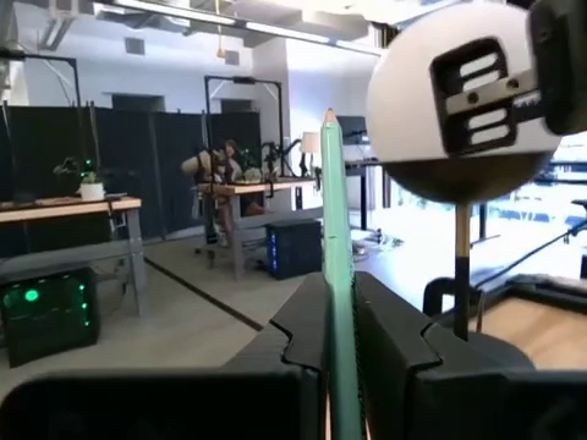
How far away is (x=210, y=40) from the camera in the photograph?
4588mm

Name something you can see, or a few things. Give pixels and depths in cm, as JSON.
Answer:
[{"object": "thin teal pen", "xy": [333, 245], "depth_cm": 10.1}]

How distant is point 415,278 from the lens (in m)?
3.29

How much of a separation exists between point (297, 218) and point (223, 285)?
0.88m

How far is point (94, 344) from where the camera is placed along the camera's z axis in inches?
96.94

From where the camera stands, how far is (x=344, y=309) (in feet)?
0.29

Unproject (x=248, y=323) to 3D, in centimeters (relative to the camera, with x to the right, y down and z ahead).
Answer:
(-29.7, 69.1, 265.1)

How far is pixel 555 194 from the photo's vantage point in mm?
3789

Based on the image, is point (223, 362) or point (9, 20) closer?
point (223, 362)

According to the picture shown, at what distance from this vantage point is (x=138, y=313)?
2.87 metres

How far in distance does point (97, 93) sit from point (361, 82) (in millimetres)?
2933

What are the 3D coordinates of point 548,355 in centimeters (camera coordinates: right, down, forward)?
(32.2, 17.1, 48.4)

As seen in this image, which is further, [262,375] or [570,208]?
[570,208]

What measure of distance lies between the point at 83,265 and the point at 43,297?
272 mm

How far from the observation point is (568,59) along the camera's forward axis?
0.520ft

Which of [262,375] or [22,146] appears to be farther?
[22,146]

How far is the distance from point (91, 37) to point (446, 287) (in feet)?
15.10

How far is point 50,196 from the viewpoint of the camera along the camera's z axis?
2.83 meters
